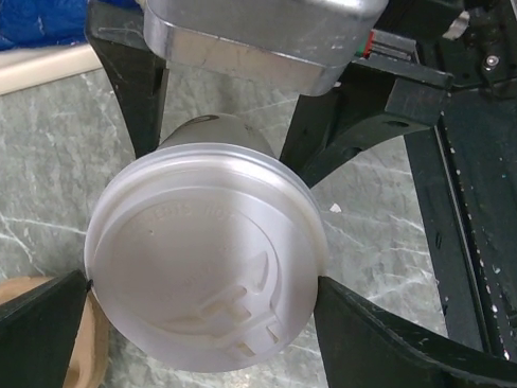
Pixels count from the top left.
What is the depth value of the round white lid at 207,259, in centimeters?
About 14.1 cm

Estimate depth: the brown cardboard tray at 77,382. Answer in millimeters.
About 332 mm

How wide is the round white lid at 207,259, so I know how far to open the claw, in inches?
About 3.3 in

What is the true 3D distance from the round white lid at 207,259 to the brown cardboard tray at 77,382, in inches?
About 9.6 in

